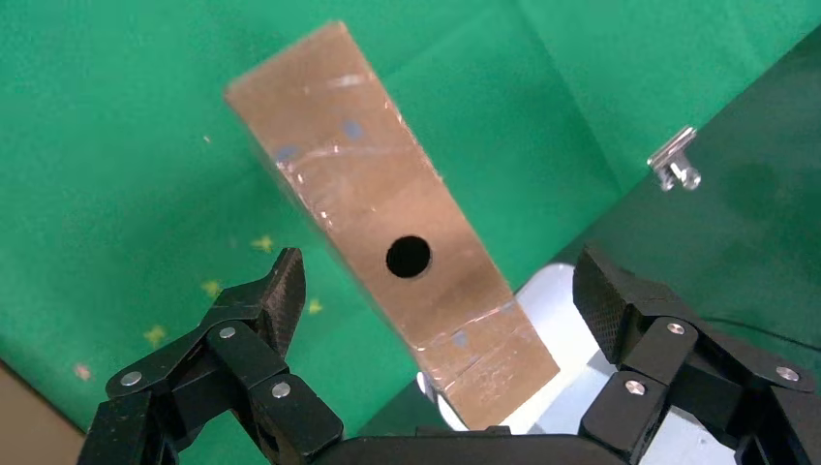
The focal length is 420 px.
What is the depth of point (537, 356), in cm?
18.8
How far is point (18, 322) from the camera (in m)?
0.317
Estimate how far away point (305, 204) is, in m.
0.152
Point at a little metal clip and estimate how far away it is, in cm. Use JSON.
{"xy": [674, 164], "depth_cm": 50.9}
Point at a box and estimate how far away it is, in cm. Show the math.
Location: (386, 233)
Opposite edges: (280, 54), (510, 414)
Apparent size = sqrt((510 - 280)**2 + (414 - 54)**2) = 427 px
Actual size ~ 17.2 cm
Depth = focal length * actual size / apparent size = 420 * 17.2 / 427 = 16.9 cm
